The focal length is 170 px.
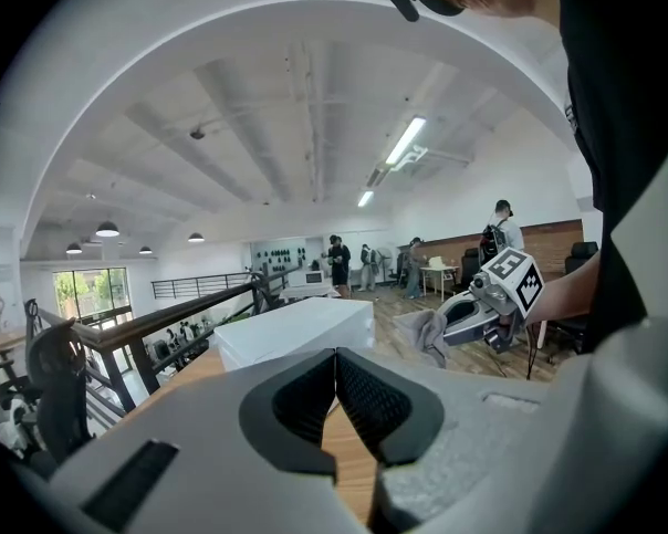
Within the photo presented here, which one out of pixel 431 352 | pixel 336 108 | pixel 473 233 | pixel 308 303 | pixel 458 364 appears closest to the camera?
pixel 431 352

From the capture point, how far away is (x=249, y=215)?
5.529 m

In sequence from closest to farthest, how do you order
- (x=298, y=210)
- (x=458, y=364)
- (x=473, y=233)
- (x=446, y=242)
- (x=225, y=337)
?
1. (x=225, y=337)
2. (x=458, y=364)
3. (x=473, y=233)
4. (x=446, y=242)
5. (x=298, y=210)

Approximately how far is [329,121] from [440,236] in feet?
11.519

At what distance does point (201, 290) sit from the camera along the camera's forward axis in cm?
566.4

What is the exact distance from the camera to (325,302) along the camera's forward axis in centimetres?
69.5

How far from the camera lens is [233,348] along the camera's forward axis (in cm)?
33.2

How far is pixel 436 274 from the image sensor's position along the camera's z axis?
3.810 m

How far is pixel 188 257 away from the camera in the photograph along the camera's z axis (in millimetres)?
5376

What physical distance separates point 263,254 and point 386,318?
4797 mm

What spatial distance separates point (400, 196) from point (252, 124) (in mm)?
4747

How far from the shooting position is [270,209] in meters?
5.561

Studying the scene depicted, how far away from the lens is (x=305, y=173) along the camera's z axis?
13.642 ft

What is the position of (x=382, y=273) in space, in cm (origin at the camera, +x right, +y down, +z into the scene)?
(167.2, 23.6, 568.0)

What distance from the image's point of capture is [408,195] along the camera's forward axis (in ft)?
15.871

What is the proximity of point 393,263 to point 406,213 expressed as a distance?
176.1cm

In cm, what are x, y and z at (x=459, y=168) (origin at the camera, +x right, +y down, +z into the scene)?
(262.9, -206.1, 269.2)

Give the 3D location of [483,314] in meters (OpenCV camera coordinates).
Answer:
(0.221, 0.072, 0.193)

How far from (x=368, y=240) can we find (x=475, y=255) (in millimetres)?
3473

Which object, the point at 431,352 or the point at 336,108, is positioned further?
the point at 336,108

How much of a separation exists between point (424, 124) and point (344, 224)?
4112 mm

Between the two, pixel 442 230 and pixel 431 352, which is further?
pixel 442 230

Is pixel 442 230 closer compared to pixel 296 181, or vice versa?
pixel 442 230
